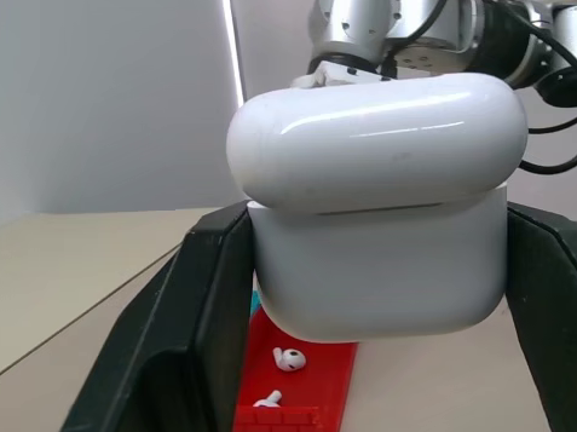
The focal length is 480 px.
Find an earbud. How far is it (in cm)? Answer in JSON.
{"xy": [290, 360], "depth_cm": 31.9}
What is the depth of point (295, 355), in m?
0.33
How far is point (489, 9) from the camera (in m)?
0.33
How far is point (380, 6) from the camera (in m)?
0.30
